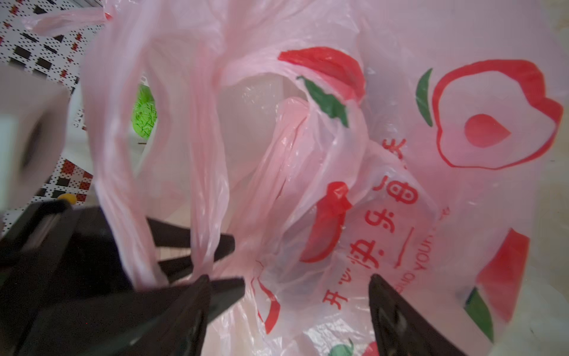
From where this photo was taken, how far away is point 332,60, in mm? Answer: ~98 mm
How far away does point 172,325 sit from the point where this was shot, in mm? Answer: ~64 mm
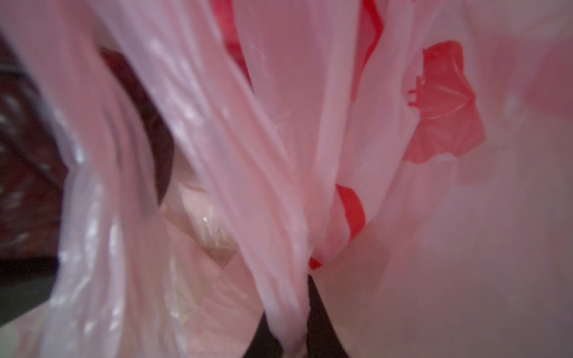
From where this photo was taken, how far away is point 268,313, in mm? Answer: ~71 mm
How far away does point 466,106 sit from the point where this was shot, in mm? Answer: ~90 mm
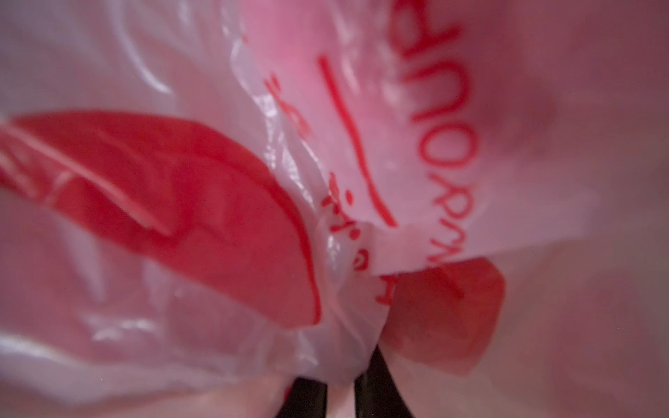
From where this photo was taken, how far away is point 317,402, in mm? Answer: ~59 mm
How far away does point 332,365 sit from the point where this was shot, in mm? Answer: ~74 mm
